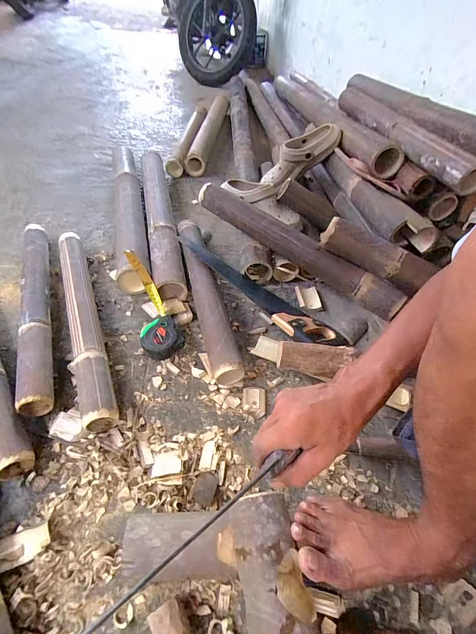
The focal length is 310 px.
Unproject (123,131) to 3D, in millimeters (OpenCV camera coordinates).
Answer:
(-466, -750, 1305)

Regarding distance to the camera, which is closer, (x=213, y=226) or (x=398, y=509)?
(x=398, y=509)

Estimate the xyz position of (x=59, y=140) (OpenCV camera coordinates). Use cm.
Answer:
(-66.4, -65.1, 118.6)

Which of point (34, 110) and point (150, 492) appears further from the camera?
point (34, 110)

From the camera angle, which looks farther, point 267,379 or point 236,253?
point 236,253

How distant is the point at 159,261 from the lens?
2.382ft

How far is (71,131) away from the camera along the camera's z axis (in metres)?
1.248

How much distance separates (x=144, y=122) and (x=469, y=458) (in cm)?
160.1

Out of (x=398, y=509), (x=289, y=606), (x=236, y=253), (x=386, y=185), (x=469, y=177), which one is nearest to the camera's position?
(x=289, y=606)

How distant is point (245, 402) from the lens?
575mm

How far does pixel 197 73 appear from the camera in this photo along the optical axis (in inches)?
77.10

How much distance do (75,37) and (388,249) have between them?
2560mm

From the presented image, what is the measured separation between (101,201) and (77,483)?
2.717 ft

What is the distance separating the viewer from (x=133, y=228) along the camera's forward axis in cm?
79.7

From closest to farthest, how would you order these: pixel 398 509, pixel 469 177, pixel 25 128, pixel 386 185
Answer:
pixel 398 509, pixel 469 177, pixel 386 185, pixel 25 128

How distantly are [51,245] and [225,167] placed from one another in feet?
2.214

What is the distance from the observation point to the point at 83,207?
0.964 meters

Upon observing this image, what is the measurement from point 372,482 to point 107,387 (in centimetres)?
46.8

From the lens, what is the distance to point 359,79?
36.29 inches

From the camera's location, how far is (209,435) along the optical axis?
0.534 meters

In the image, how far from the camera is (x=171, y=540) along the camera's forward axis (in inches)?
15.21

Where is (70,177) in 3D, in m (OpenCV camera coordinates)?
(-0.559, -0.463, 1.059)

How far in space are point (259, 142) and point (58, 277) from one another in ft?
3.355
